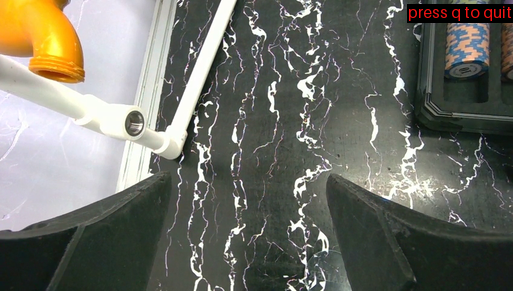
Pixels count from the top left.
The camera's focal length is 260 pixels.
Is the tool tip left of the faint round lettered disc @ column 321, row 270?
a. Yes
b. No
a. Yes
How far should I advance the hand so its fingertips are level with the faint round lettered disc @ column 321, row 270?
0.7 cm
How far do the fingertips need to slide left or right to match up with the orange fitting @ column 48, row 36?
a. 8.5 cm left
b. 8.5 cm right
a. 8.5 cm left
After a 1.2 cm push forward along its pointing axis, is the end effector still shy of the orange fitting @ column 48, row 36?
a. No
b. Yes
b. Yes
